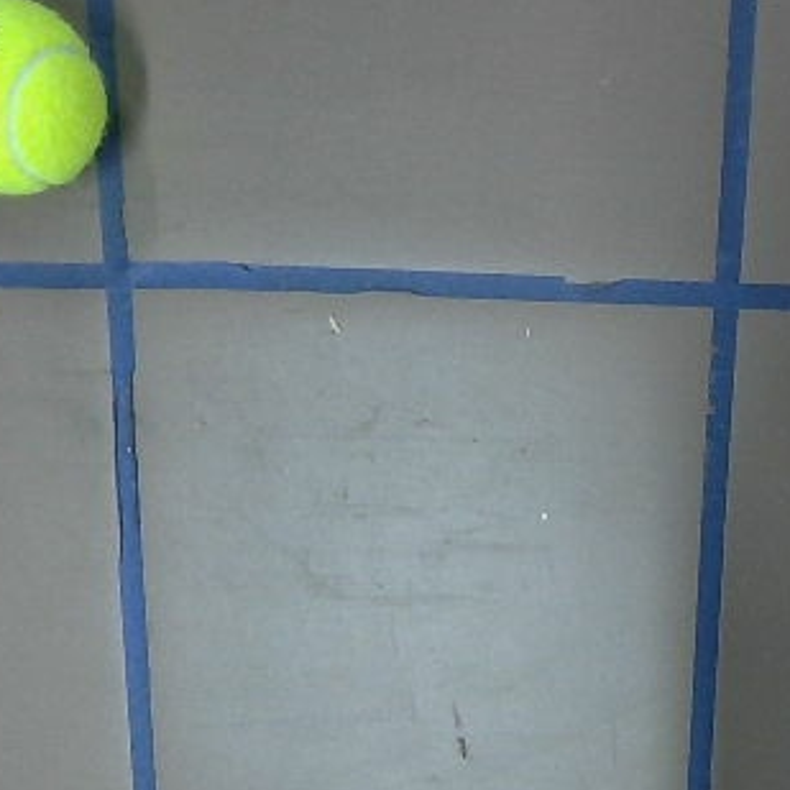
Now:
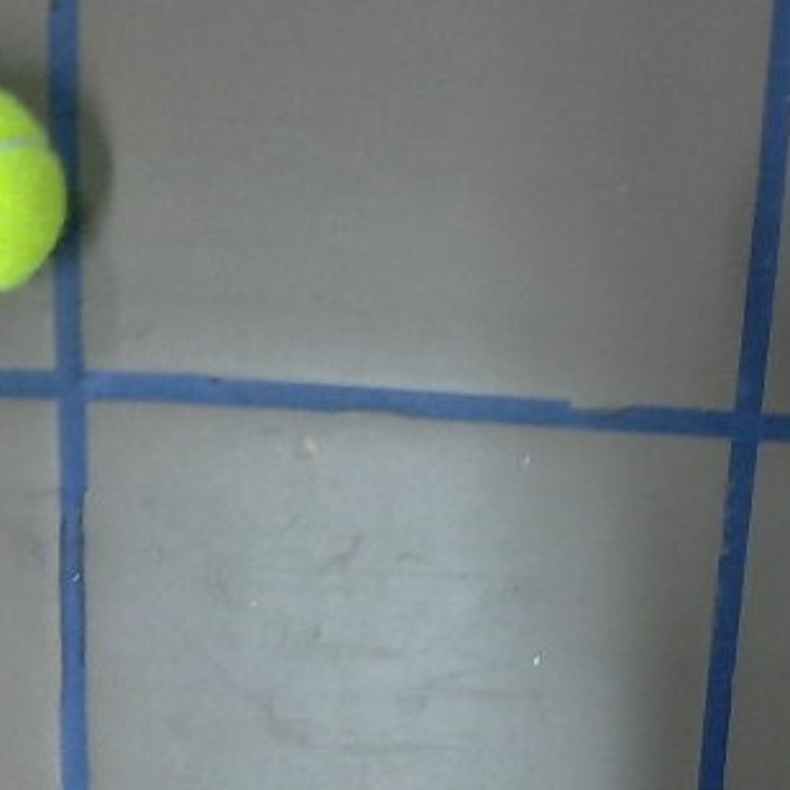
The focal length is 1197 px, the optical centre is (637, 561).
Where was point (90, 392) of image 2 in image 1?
[135, 281]
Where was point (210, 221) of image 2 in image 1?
[236, 119]
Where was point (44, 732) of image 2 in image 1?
[107, 592]
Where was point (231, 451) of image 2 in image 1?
[262, 330]
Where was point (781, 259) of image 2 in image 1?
[754, 135]
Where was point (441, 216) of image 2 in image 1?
[442, 106]
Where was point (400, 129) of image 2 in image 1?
[403, 27]
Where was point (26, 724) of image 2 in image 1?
[91, 585]
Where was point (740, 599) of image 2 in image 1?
[727, 455]
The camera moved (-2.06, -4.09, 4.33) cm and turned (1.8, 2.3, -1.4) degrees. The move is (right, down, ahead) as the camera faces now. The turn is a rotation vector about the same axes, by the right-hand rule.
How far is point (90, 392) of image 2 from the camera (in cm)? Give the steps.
Match in image 1: (135, 281)
Lens distortion: small
With the camera's turn undone = (135, 281) rotated by (-1.8, -2.3, 1.4) degrees = (88, 303)
Parallax in y = 303 - 392 = -89 px
Pixels from centre = 303 - 561 = -258 px
Depth = (focal length * move down - pixels from centre * move ahead) / parallax = (1197 * (-4.09) - (-258) * 4.33) / (-89) = (-4895.73 - (-1117.14)) / (-89) = -3778.59 / (-89) = 42.5 cm
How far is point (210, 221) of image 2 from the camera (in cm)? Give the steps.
Match in image 1: (236, 119)
Lens distortion: small
With the camera's turn undone = (236, 119) rotated by (-1.8, -2.3, 1.4) degrees = (197, 145)
Parallax in y = 145 - 221 = -76 px
Pixels from centre = 145 - 561 = -416 px
Depth = (focal length * move down - pixels from centre * move ahead) / parallax = (1197 * (-4.09) - (-416) * 4.33) / (-76) = (-4895.73 - (-1801.28)) / (-76) = -3094.45 / (-76) = 40.7 cm
